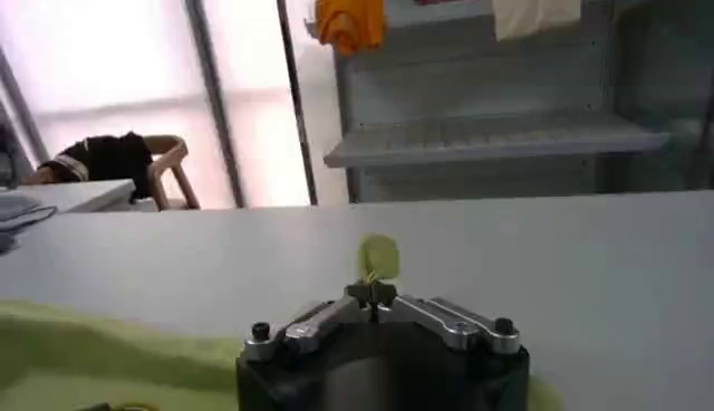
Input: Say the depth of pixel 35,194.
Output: about 80.1 cm
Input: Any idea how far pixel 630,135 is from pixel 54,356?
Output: about 118.9 cm
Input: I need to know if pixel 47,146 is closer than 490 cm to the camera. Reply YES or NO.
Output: YES
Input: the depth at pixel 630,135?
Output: about 94.6 cm
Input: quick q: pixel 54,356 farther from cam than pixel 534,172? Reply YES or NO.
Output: NO
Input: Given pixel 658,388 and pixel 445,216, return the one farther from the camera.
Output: pixel 445,216
